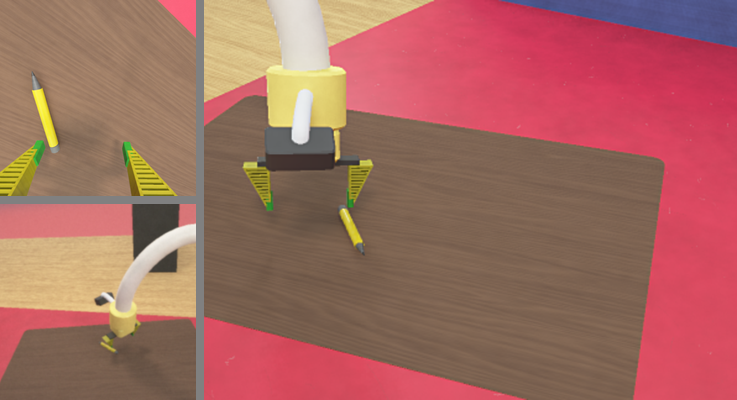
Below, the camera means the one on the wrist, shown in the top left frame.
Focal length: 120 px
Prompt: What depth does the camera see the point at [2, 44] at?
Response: Roughly 11 centimetres.

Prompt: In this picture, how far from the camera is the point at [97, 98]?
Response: Roughly 13 centimetres.

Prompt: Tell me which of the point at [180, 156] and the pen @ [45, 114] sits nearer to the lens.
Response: The pen @ [45, 114].

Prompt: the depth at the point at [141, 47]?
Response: Roughly 12 centimetres.

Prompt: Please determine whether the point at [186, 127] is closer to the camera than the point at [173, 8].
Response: No.

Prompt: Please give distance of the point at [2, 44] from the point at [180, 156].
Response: Roughly 25 centimetres.

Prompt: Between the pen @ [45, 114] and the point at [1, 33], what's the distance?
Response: Roughly 8 centimetres.

